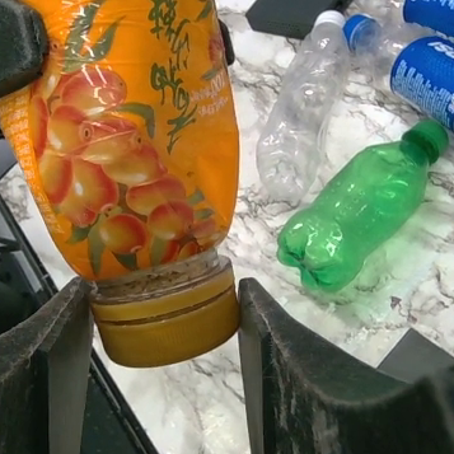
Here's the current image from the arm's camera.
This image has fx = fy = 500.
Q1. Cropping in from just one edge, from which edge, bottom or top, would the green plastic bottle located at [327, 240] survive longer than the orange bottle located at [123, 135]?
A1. Top

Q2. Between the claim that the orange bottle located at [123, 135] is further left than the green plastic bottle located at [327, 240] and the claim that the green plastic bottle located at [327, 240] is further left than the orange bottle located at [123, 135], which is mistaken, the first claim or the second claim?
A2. The second claim

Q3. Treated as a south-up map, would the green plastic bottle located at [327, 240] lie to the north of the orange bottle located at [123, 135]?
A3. Yes

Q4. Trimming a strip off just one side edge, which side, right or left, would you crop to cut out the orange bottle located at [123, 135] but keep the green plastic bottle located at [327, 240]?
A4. Left

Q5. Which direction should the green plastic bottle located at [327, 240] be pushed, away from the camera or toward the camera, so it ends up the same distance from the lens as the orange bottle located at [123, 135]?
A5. Toward the camera

